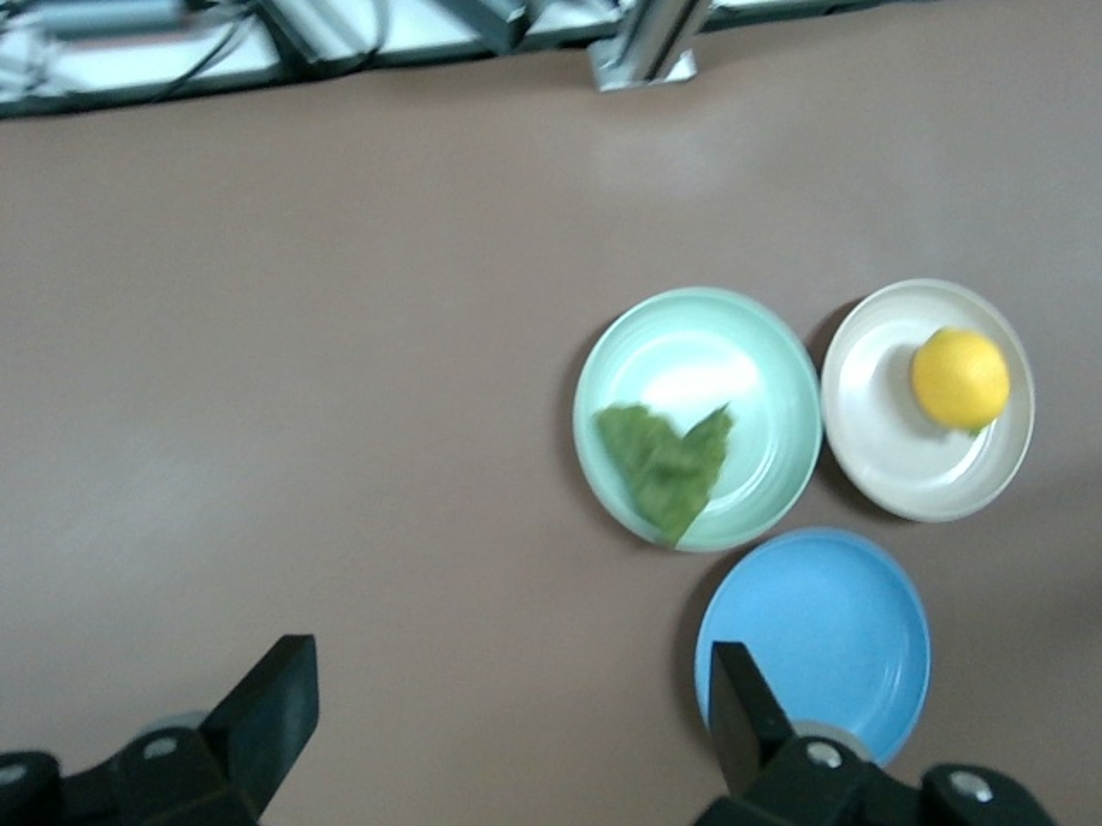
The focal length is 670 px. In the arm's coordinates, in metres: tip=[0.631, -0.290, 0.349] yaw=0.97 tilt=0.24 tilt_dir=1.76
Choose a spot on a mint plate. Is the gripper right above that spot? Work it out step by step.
Mint plate: pixel (758, 370)
Spot straight below the gripper: (468, 538)
Error right in the image: about 0.236 m
Error up in the image: about 0.130 m
Image right, in the arm's axes = (cos(yaw), sin(yaw)) = (cos(0.97), sin(0.97)) = (0.565, 0.825)
Image up, in the arm's axes = (-sin(yaw), cos(yaw)) = (-0.825, 0.565)
Move = error right * image right + error up * image up = 0.236 * (0.565, 0.825) + 0.130 * (-0.825, 0.565) = (0.026, 0.268) m
Target = tip + move = (0.631, -0.290) + (0.026, 0.268) = (0.657, -0.022) m
Distance to move = sqrt(0.026^2 + 0.268^2) = 0.269 m
Lined up (within 0.02 m)? 0.269 >= 0.02, so no
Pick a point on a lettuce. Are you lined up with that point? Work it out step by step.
Lettuce: pixel (663, 465)
Spot straight below the gripper: (468, 538)
Error right in the image: about 0.146 m
Error up in the image: about 0.054 m
Image right, in the arm's axes = (cos(yaw), sin(yaw)) = (cos(0.97), sin(0.97)) = (0.565, 0.825)
Image up, in the arm's axes = (-sin(yaw), cos(yaw)) = (-0.825, 0.565)
Move = error right * image right + error up * image up = 0.146 * (0.565, 0.825) + 0.054 * (-0.825, 0.565) = (0.038, 0.151) m
Target = tip + move = (0.631, -0.290) + (0.038, 0.151) = (0.669, -0.139) m
Distance to move = sqrt(0.038^2 + 0.151^2) = 0.156 m
Lined up (within 0.02 m)? 0.156 >= 0.02, so no
